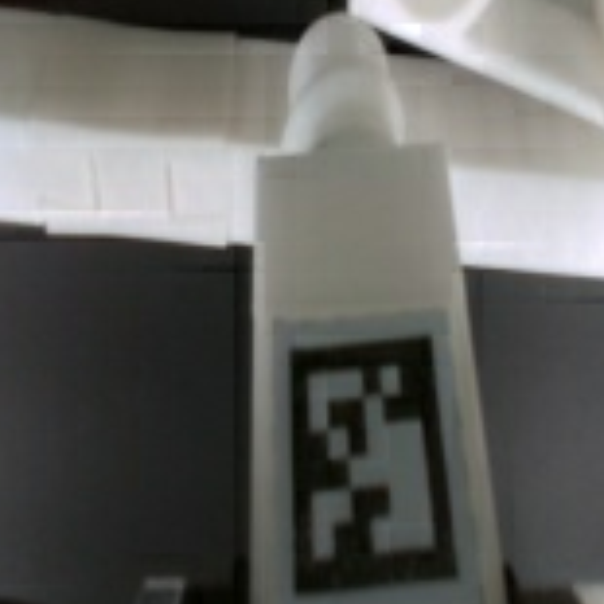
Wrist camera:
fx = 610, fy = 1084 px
Not the pixel distance, the real one: how far is the spot at (x=582, y=582) from the white slab at (x=68, y=122), in inches? No need to be exact. Reply in plain English.

Best guess: 10 inches.

Estimate, in the real 3D scene, the distance from the spot at (x=512, y=520) to the spot at (x=426, y=33). In inches, please. No need to be exact. Reply in plain English.

It's about 7 inches.

Looking at this photo, is the white slab at (x=68, y=122) or the spot at (x=512, y=520) farther from where the picture was taken? Reply in plain English.

I think the spot at (x=512, y=520).

The spot at (x=235, y=399) or the spot at (x=165, y=150), farther from camera? Reply in plain English.

That's the spot at (x=235, y=399).

The spot at (x=426, y=33) closer than the spot at (x=173, y=17)?

Yes.

